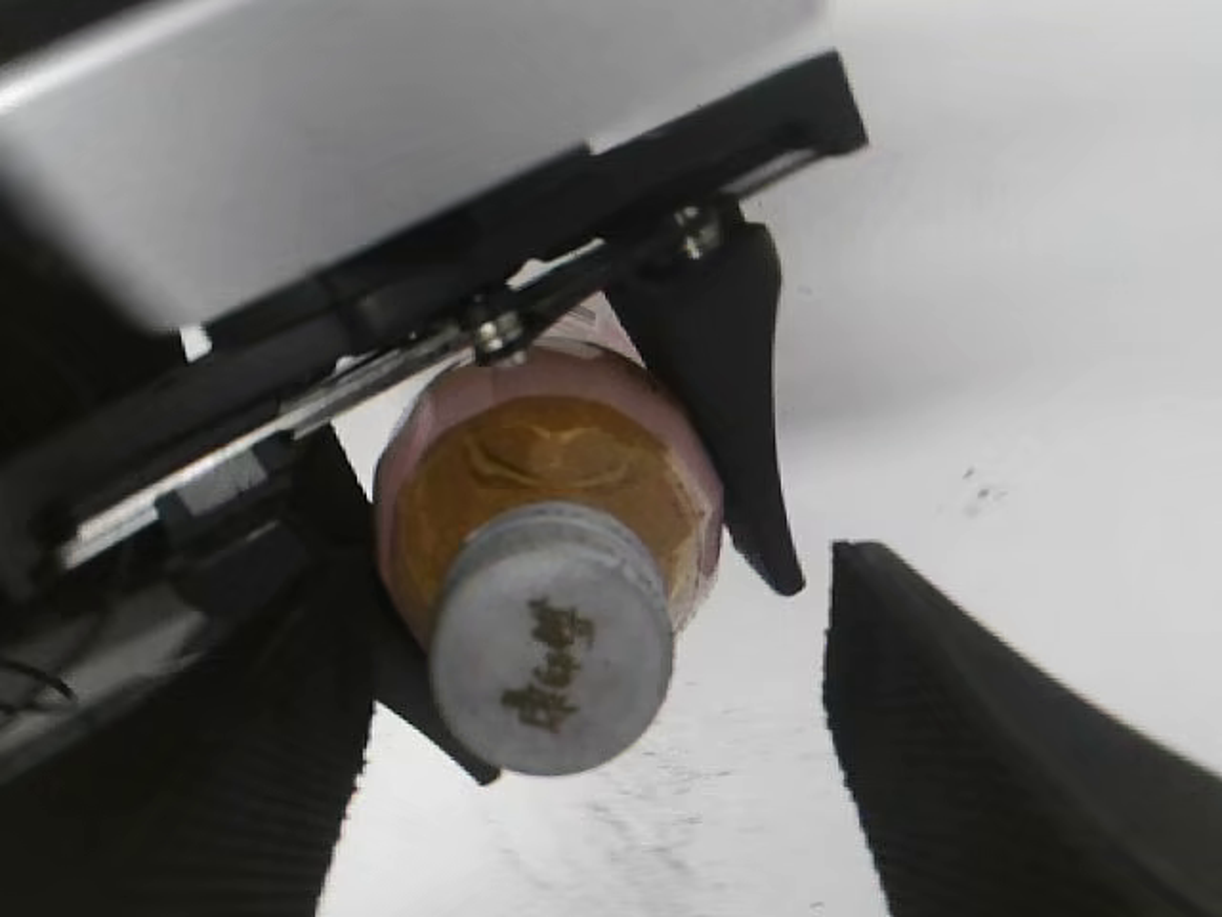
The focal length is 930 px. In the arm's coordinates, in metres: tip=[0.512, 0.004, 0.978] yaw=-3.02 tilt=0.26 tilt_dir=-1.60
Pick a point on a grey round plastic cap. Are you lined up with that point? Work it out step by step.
Grey round plastic cap: at (548, 661)
Going straight down, the gripper lands at: (606, 620)
Error right in the picture ≈ -0.007 m
Error up in the picture ≈ 0.003 m
Picture right, in the arm's axes = (cos(yaw), sin(yaw)) = (cos(-3.02), sin(-3.02)) = (-0.993, -0.121)
Picture up, in the arm's axes = (-sin(yaw), cos(yaw)) = (0.121, -0.993)
Move = error right · picture right + error up · picture up = -0.007 · (-0.993, -0.121) + 0.003 · (0.121, -0.993) = (0.007, -0.002) m
New position = tip + move = (0.512, 0.004) + (0.007, -0.002) = (0.519, 0.002) m
Length of the move = √(0.007² + (-0.002)²) = 0.007 m
Lined up (within 0.02 m)? 0.007 < 0.02, so yes
